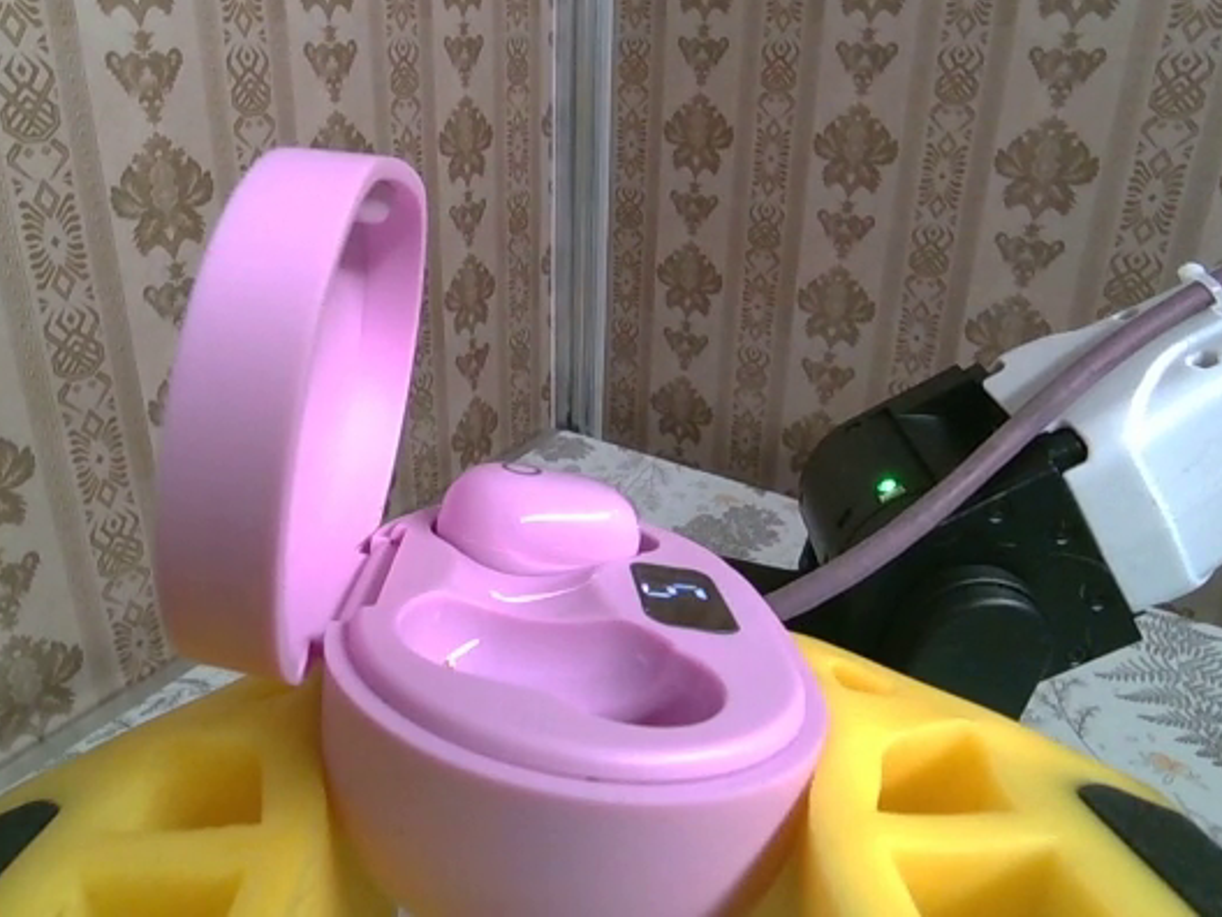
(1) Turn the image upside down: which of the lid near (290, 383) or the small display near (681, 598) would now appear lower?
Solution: The lid
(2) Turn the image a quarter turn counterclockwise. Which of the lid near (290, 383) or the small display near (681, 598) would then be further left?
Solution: The lid
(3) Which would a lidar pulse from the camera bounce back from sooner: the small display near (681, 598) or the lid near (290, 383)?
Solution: The lid
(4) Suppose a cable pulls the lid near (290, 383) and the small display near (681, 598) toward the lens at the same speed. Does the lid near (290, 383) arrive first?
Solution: Yes
